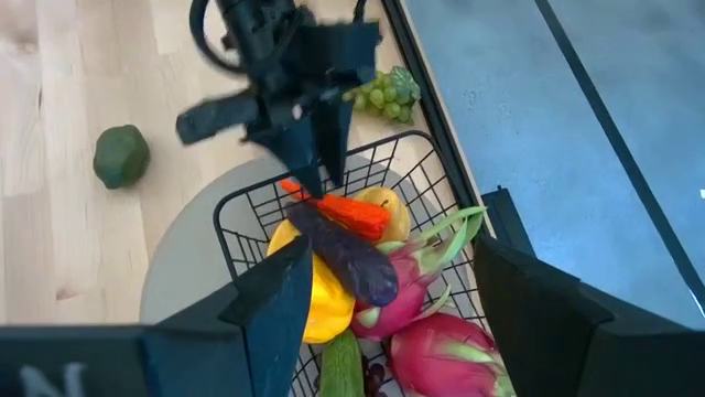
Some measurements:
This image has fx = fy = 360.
What two moves in the plane normal to the approach direction would put the TCP in line with the dark purple eggplant?
Answer: Left by 1mm, down by 100mm.
Work out whether, in its camera frame, the gripper shifts up or down to point straight at the yellow pepper.
Answer: Down.
Tool tip moves 420mm along its heading. Still short of the carrot afterwards? Reply YES or NO.
Answer: NO.
Depth of the yellow pepper from the viewer?
Answer: 300mm.
what depth is the avocado seen at (121, 160) at
Answer: 395mm.
